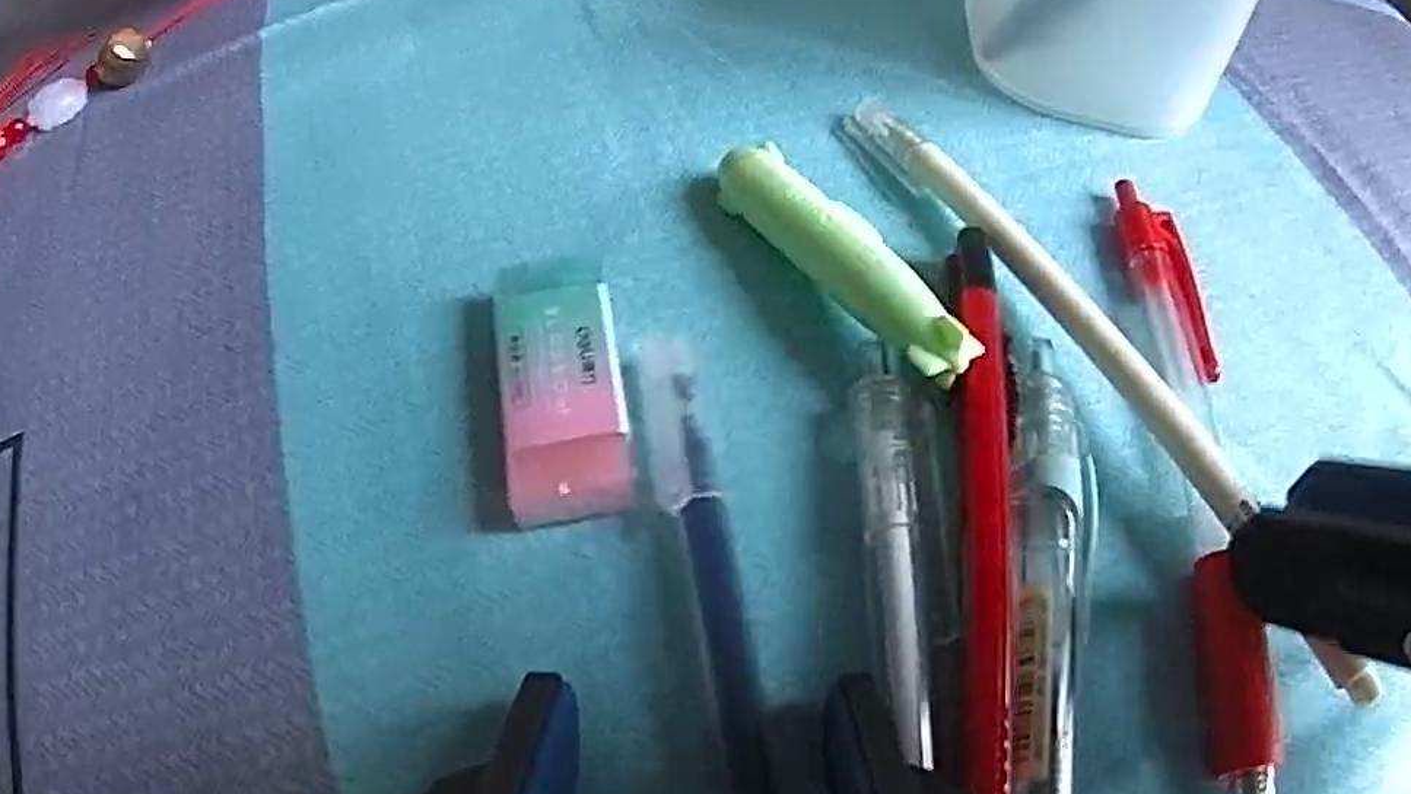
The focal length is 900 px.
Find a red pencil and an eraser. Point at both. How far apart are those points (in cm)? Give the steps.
Red pencil: at (984, 517), depth ≈ 13.0 cm
Eraser: at (563, 415), depth ≈ 13.8 cm
Gap in the image plane ≈ 6.6 cm
Depth gap = 13.8 - 13.0 = 0.8 cm
Distance = sqrt(gap in the image plane^2 + depth gap^2) = sqrt(6.6^2 + 0.8^2) = 6.6 cm
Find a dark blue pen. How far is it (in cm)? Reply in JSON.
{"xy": [728, 634], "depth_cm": 13.2}
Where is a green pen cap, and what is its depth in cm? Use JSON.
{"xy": [845, 261], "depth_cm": 15.1}
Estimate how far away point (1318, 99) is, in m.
0.208
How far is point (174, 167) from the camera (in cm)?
18.3
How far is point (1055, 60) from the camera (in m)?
0.181
